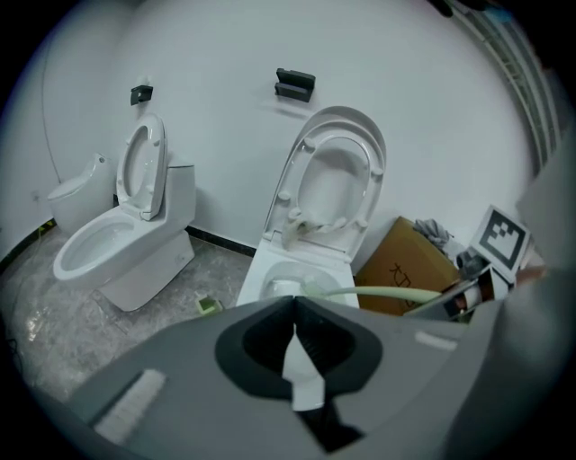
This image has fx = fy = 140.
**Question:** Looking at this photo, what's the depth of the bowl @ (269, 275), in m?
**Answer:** 0.429

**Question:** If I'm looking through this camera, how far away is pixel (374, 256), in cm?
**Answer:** 84.6

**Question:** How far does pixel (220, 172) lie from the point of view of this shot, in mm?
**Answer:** 714

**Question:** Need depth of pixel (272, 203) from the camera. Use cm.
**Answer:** 47.3

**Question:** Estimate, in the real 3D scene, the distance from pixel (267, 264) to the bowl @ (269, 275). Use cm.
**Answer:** 3.8

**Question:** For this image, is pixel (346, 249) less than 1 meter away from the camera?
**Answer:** Yes.

